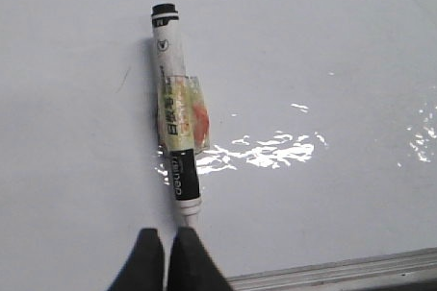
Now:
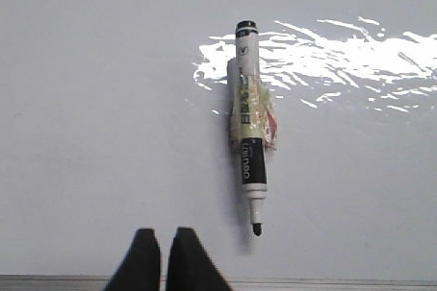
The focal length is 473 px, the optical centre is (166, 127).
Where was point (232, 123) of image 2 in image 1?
[159, 125]
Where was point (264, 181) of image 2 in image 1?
[197, 196]
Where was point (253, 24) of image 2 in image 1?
[172, 7]
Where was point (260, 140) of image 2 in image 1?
[190, 151]
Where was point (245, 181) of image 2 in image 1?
[178, 198]
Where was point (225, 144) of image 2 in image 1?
[154, 145]
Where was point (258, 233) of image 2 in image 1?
hidden
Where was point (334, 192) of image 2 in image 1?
[271, 183]
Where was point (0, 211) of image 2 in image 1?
out of view
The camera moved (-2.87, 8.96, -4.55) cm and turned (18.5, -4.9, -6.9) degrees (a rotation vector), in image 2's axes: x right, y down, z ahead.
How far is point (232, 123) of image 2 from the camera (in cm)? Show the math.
Match in image 1: (159, 125)
Lens distortion: small
With the camera's turn undone = (159, 125) rotated by (-18.5, 4.9, 6.9) degrees = (191, 285)
Parallax in y = 285 - 123 = 162 px
Pixels from centre = 285 - 127 = 158 px
Depth = (focal length * move down - pixels from centre * move ahead) / parallax = (473 * 8.96 - 158 * (-4.55)) / 162 = (4238.08 - (-718.9)) / 162 = 4956.98 / 162 = 30.6 cm
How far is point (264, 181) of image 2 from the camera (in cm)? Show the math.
Match in image 1: (197, 196)
Lens distortion: small
With the camera's turn undone = (197, 196) rotated by (-18.5, 4.9, 6.9) degrees = (224, 374)
Parallax in y = 374 - 181 = 193 px
Pixels from centre = 374 - 127 = 247 px
Depth = (focal length * move down - pixels from centre * move ahead) / parallax = (473 * 8.96 - 247 * (-4.55)) / 193 = (4238.08 - (-1123.85)) / 193 = 5361.93 / 193 = 27.8 cm
